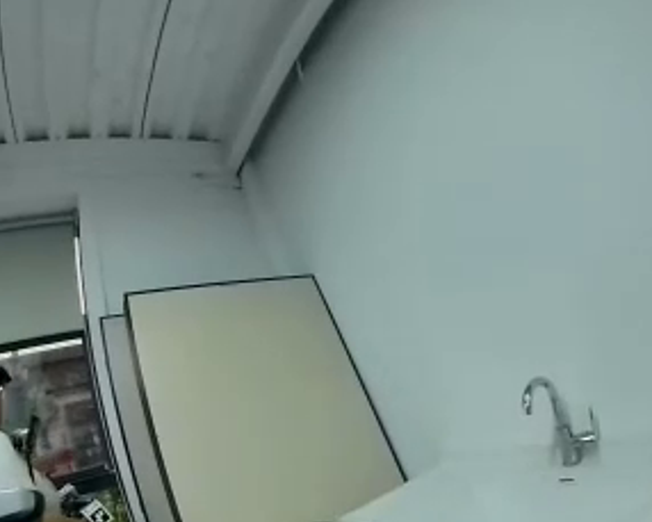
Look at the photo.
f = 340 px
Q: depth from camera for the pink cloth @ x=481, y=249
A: The camera can't see the pink cloth from here.
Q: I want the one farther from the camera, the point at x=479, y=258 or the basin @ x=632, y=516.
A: The point at x=479, y=258
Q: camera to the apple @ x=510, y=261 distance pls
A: The camera can't see the apple from here.
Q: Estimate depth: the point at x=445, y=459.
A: Roughly 1.114 metres
